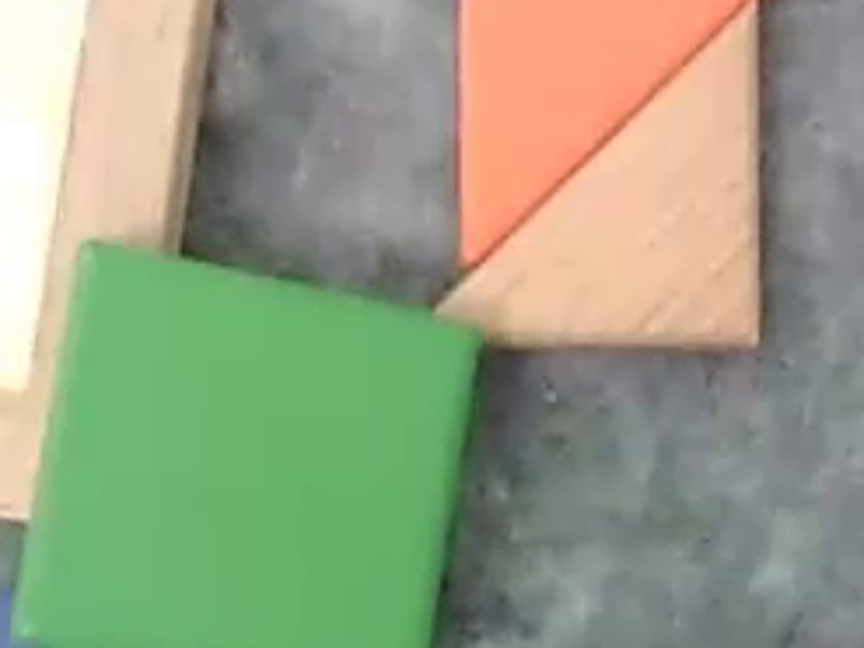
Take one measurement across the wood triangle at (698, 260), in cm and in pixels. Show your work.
Actual size ≈ 2.4 cm
Opposite edges: (596, 154), (761, 326)
Size in the image = √((761 − 596)² + (326 − 154)²) = 238 px
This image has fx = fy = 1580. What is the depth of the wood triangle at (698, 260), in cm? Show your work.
Distance from the camera = focal length × actual size / size in the image = 1580 × 2.4 / 238 = 15.9 cm
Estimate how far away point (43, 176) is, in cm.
15.2
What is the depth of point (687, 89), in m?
0.160
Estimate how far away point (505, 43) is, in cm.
15.8
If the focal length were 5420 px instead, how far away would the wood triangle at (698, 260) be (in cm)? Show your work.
Distance from the camera = focal length × actual size / size in the image = 5420 × 2.4 / 238 = 54.7 cm
